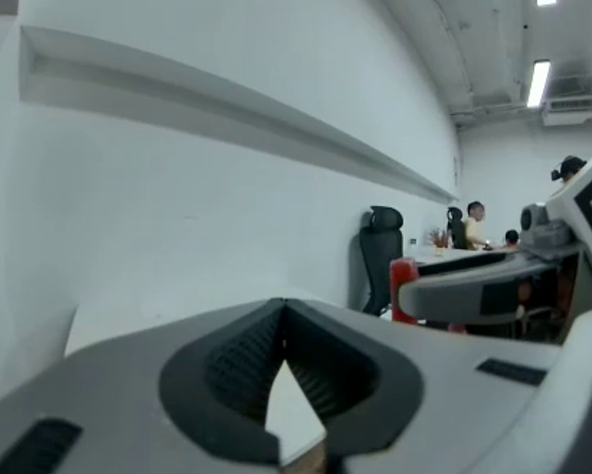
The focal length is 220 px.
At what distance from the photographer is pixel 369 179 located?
4.576 ft

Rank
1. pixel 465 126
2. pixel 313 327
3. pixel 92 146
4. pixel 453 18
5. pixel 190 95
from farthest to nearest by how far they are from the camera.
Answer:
pixel 465 126 > pixel 453 18 > pixel 190 95 > pixel 92 146 > pixel 313 327

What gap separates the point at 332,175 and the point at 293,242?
0.429 meters

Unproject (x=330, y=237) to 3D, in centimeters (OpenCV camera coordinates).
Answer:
(18.6, 0.3, 117.4)

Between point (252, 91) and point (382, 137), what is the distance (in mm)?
915

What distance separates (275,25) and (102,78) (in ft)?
2.093

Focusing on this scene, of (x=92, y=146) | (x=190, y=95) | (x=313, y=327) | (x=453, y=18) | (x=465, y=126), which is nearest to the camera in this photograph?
(x=313, y=327)

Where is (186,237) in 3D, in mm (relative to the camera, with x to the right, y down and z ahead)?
(-355, 9, 667)

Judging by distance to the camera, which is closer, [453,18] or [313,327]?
[313,327]

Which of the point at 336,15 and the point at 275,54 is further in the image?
the point at 336,15

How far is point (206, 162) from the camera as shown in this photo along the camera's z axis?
66.6 centimetres

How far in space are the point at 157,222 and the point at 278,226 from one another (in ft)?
1.563

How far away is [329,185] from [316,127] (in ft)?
1.063

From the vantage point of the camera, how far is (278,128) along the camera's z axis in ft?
2.767

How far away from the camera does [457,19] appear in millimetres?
1302

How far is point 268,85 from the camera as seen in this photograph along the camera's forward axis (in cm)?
61.1

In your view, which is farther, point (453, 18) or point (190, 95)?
point (453, 18)

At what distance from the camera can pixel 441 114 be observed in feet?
8.259

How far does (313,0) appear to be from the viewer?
0.676 metres

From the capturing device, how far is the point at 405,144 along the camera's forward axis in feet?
4.781

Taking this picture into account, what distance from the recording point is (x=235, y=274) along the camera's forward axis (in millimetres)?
812

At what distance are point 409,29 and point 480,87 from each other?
2044 millimetres

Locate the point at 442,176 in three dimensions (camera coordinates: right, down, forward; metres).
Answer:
(1.947, -0.725, 2.483)
